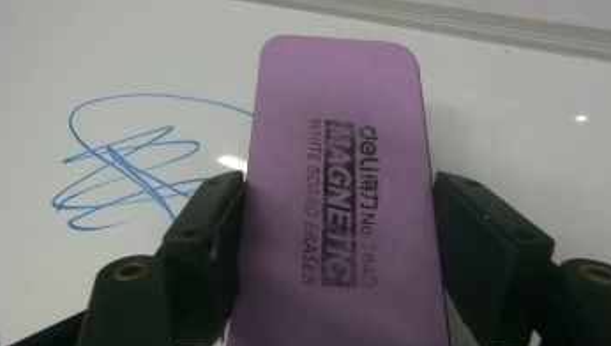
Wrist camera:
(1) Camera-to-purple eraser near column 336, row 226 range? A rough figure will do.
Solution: The camera is 0.09 meters from the purple eraser near column 336, row 226.
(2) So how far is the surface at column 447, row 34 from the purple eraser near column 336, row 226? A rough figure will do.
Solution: approx 0.14 meters
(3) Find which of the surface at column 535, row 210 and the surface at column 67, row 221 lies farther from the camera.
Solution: The surface at column 67, row 221, by depth.
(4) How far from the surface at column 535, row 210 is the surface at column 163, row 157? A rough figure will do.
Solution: Somewhere around 0.16 meters.
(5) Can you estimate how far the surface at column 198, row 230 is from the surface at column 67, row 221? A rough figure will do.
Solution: It comes to 0.13 meters.
